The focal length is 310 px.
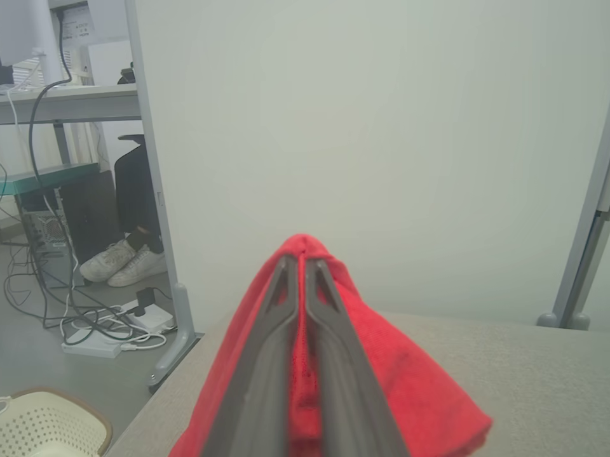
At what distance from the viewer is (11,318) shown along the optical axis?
115.5cm

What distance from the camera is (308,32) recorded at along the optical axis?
62.6 cm

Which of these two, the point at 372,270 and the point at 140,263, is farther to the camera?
the point at 140,263

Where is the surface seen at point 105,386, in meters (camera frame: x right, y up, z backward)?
(-0.553, -0.440, -0.833)

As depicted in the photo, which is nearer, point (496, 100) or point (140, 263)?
point (496, 100)

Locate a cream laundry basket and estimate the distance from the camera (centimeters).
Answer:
(28, 425), 61.6 centimeters

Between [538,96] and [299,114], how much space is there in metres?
0.46

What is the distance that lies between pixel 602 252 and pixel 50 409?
4.054 ft

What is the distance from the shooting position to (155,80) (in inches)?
28.05

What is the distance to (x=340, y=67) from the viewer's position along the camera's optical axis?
0.64m

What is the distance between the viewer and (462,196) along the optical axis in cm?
66.6

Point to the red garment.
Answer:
(408, 388)

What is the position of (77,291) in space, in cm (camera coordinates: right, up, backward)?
(-99.8, -27.4, -133.9)

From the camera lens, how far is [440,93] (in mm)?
616

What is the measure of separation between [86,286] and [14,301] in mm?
280

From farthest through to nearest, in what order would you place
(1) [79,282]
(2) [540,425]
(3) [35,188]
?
(1) [79,282], (3) [35,188], (2) [540,425]

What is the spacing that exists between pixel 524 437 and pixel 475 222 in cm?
48.4

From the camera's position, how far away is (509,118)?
606mm

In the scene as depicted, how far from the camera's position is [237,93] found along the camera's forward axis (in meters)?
0.69
